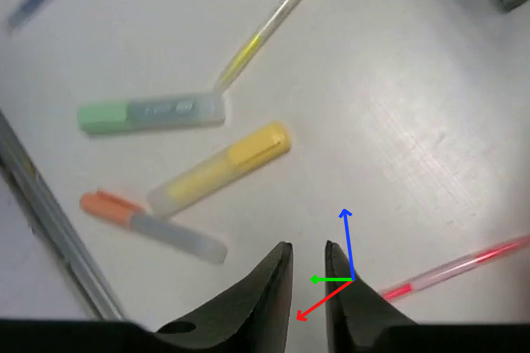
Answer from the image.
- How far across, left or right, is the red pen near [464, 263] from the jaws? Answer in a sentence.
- With respect to the gripper tips, the lateral displacement of the red pen near [464, 263] is 10.6 cm to the right.
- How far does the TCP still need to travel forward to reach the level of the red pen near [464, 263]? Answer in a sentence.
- Only counting the approach direction, the red pen near [464, 263] is forward of the fingertip plane by 7.4 cm.
